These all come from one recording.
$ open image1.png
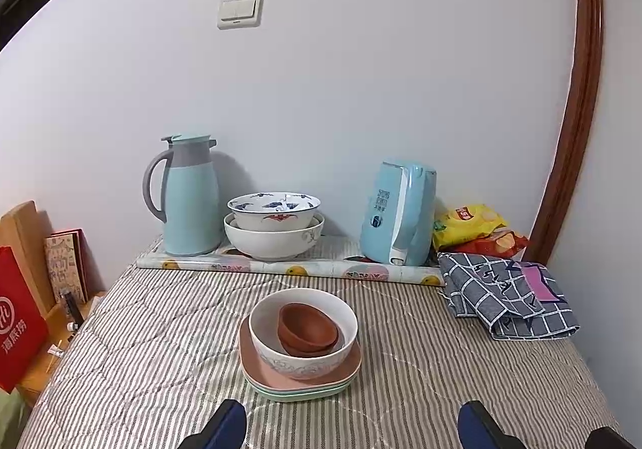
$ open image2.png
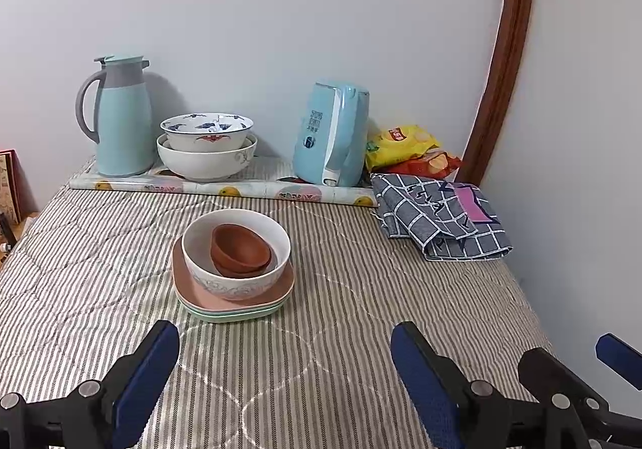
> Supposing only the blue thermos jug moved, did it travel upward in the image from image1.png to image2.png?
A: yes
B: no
A
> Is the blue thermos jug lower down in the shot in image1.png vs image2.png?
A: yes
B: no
A
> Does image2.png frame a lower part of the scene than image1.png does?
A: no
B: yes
B
